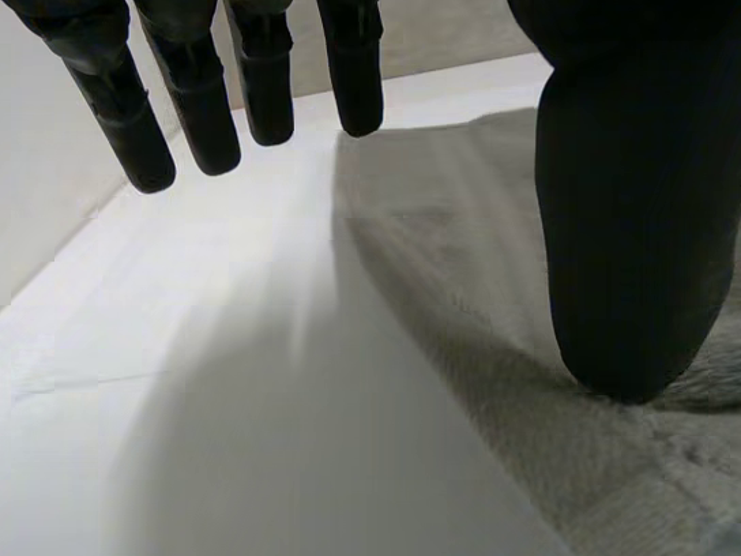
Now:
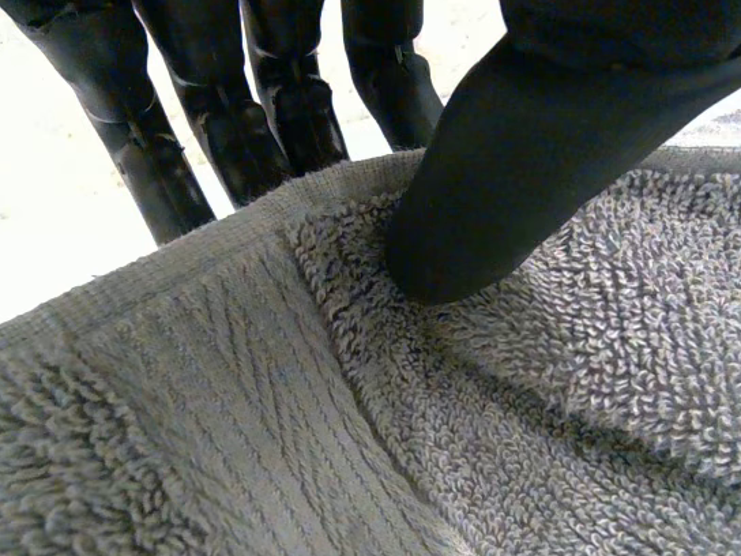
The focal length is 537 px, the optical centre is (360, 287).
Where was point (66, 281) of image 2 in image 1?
[314, 147]
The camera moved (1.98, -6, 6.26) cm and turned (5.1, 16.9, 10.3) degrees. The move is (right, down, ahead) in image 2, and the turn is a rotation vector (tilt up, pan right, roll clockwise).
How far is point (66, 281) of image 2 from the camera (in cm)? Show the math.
Match in image 1: (314, 147)
Lens distortion: small
Without the rotation = (314, 147) rotated by (-5.1, -16.9, -10.3) degrees = (126, 214)
Parallax in y = 214 - 281 = -67 px
Pixels from centre = 214 - 287 = -73 px
Depth = (focal length * move down - pixels from centre * move ahead) / parallax = (537 * (-6) - (-73) * 6.26) / (-67) = (-3222 - (-456.98)) / (-67) = -2765.02 / (-67) = 41.3 cm
